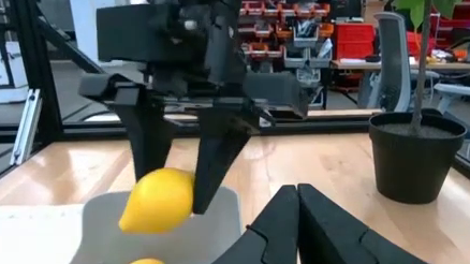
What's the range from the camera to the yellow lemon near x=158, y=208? 24.2 cm
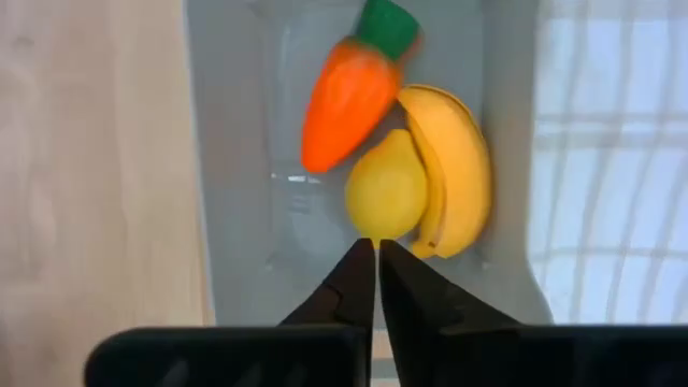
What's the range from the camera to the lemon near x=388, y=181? 16.2 cm
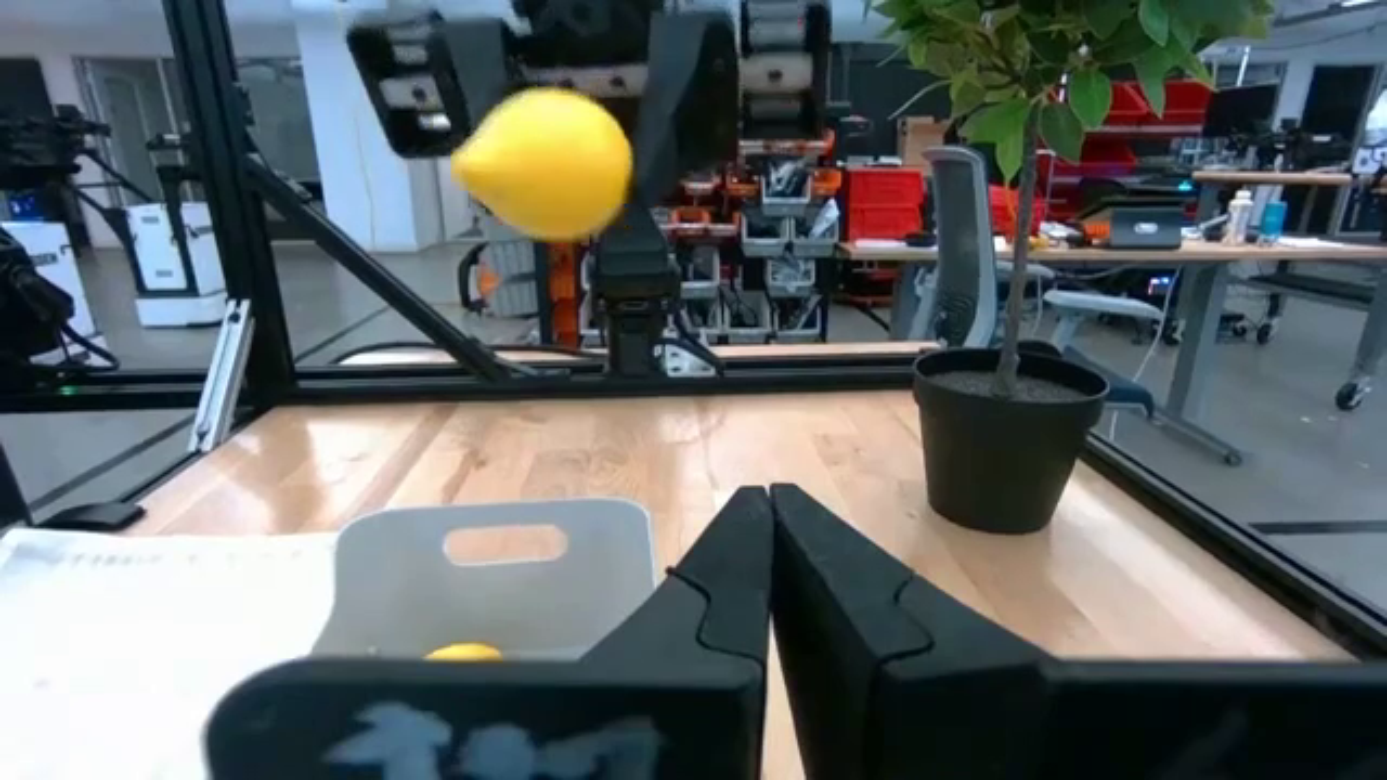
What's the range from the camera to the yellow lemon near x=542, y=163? 20.4 cm
